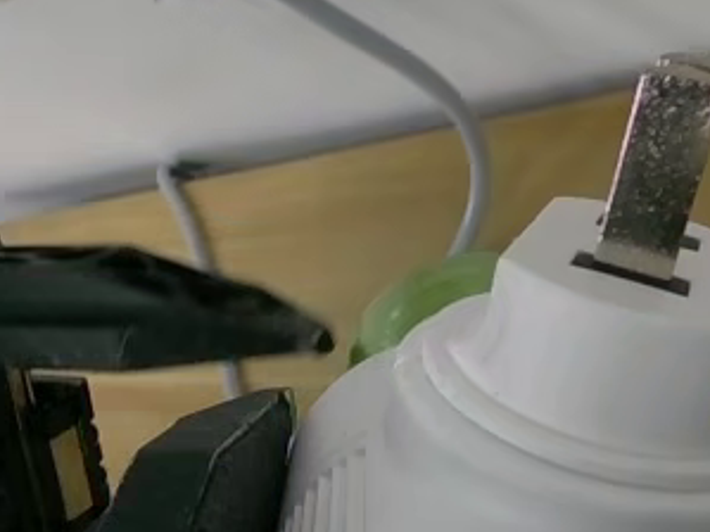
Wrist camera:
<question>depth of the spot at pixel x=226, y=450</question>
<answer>8.0 cm</answer>
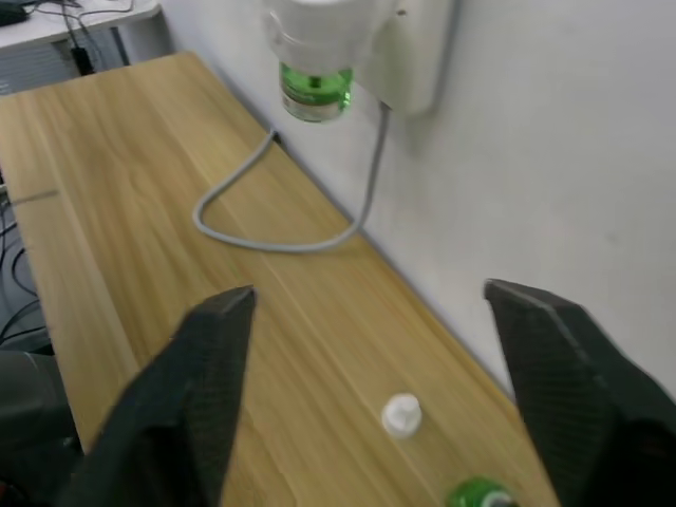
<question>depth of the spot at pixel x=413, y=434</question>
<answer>30.1 cm</answer>
